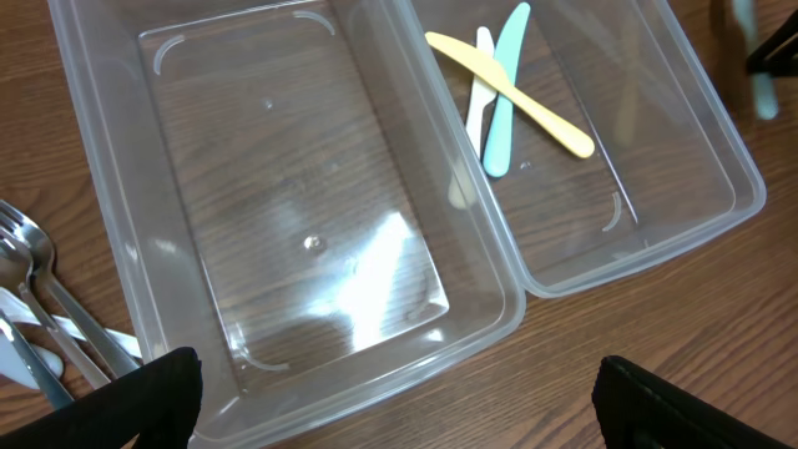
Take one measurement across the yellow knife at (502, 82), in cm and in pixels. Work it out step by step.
Actual size ≈ 16.7 cm
Edge pixels: (438, 34), (593, 151)
Apparent size = √((593 − 438)² + (151 − 34)²) = 194 px
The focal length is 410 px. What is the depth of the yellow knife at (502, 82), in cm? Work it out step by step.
Depth = focal length × actual size ÷ apparent size = 410 × 16.7 ÷ 194 = 35.3 cm
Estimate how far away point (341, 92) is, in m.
0.335
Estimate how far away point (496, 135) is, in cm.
33.9
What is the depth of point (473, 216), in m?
0.230
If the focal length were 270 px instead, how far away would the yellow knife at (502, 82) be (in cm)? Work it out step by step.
Depth = focal length × actual size ÷ apparent size = 270 × 16.7 ÷ 194 = 23.2 cm
